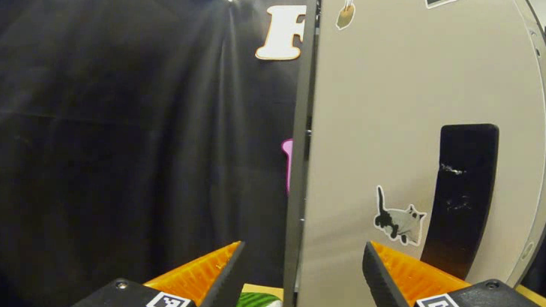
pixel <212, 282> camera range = 9.5 centimeters.
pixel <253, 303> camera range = 46.6 centimeters.
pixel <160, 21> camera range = 51.6 centimeters.
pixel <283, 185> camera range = 84.9 centimeters.
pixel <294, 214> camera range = 28.0 centimeters.
